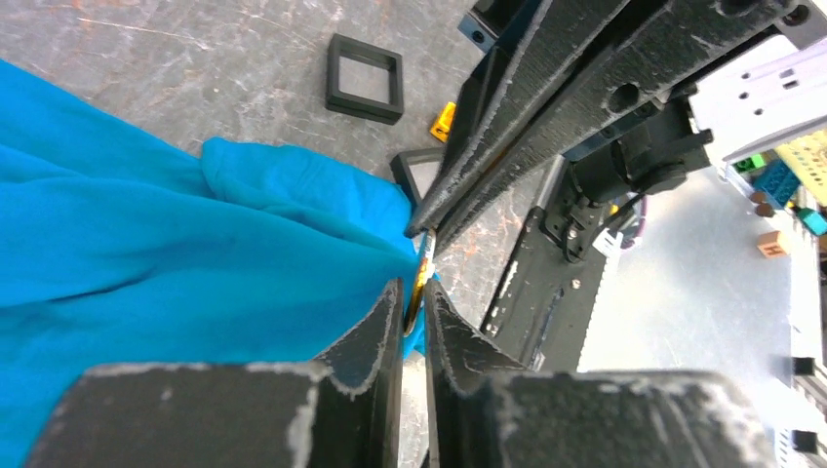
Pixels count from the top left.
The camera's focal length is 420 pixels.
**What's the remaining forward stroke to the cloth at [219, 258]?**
3.2 inches.

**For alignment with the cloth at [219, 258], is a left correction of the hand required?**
Yes.

